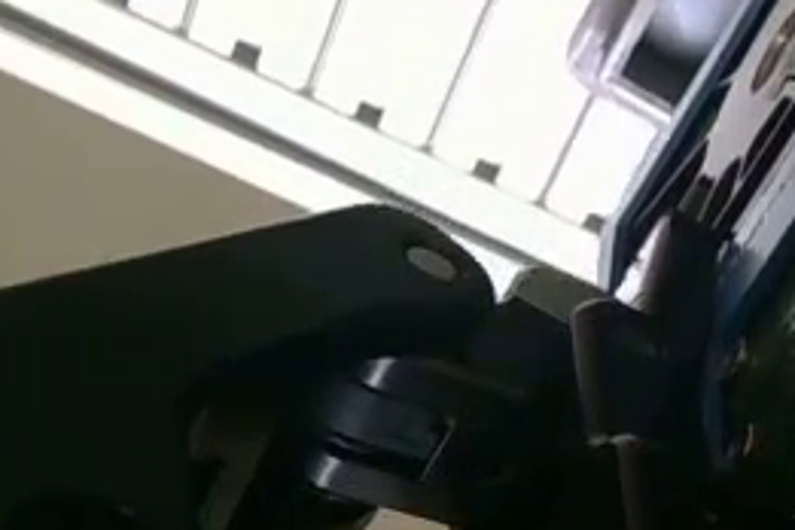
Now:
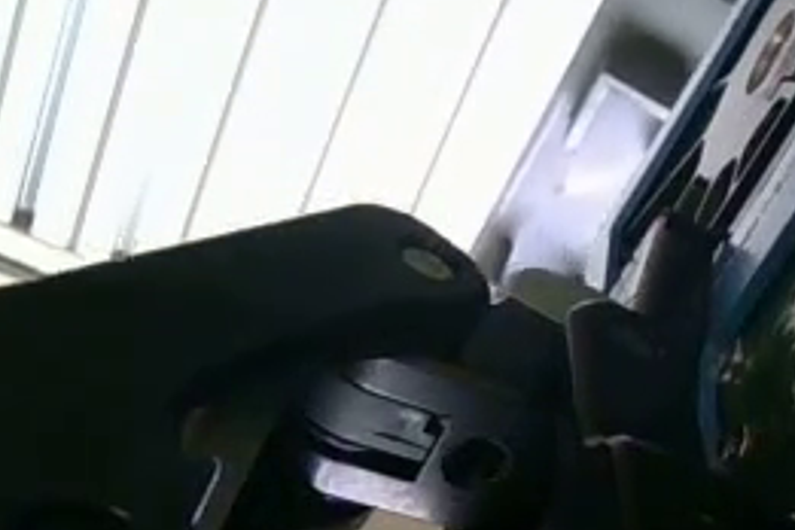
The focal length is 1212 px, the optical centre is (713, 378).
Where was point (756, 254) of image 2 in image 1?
moved
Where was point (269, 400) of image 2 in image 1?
on the gripper
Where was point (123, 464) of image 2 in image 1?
on the gripper
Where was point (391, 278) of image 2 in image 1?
on the gripper
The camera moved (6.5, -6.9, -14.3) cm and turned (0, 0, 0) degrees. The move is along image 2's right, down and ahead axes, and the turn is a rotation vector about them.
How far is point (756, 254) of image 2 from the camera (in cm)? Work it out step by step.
In image 1: it moved, so can't triangulate
Depth ≈ 12.8 cm
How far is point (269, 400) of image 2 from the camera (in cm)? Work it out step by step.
In image 1: it moves with the camera, so can't triangulate
Depth ≈ 9.4 cm
